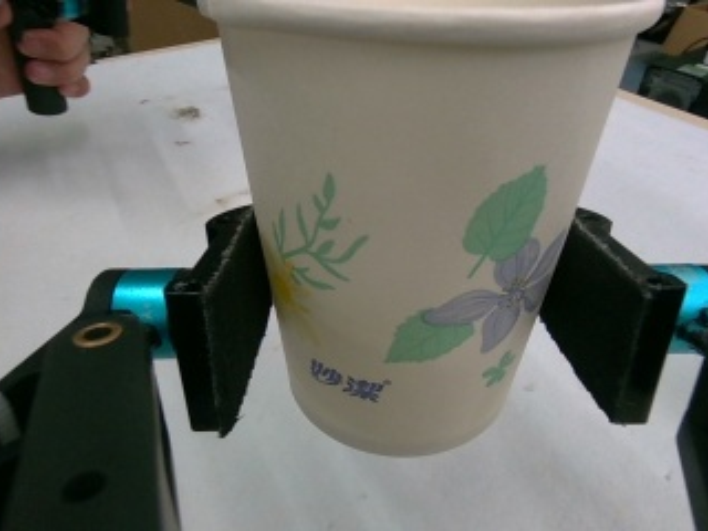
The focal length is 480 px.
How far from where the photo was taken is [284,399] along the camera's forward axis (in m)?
0.192

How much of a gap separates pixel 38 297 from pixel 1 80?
0.157 m

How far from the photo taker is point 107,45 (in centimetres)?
185.6

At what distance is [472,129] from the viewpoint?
0.060m

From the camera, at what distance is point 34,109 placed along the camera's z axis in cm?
31.2

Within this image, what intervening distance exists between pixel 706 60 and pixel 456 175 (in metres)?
1.744

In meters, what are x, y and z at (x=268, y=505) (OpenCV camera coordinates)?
(-0.029, 0.081, 0.162)

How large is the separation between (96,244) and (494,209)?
0.260 meters

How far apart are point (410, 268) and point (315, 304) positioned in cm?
2.1

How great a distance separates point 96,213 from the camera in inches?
11.52

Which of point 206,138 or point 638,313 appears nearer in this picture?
point 638,313

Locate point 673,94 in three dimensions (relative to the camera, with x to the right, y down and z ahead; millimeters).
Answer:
(914, -490, 1343)

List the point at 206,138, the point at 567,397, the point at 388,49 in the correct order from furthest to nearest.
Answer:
the point at 206,138 > the point at 567,397 > the point at 388,49

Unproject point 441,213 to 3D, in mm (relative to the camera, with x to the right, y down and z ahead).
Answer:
(12, -7, 68)

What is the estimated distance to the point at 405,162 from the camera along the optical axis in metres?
0.064

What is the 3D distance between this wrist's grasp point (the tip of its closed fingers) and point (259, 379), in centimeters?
10.9

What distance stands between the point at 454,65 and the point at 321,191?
2.6 centimetres

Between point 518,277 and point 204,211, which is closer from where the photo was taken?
point 518,277

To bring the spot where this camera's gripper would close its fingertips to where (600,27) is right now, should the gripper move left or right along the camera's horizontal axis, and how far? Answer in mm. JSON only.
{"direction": "right", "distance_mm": 17}

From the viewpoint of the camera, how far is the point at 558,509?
0.159m

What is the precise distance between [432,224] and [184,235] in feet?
0.763

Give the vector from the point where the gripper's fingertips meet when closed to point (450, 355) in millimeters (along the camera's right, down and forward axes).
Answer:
(6, 10, -26)

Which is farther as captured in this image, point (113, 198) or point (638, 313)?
point (113, 198)

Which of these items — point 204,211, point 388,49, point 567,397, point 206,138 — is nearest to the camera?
point 388,49

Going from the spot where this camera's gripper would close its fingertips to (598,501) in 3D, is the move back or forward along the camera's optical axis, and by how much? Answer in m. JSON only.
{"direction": "forward", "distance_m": 0.049}

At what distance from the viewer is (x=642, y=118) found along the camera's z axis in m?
0.394

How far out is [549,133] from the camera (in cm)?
6.4
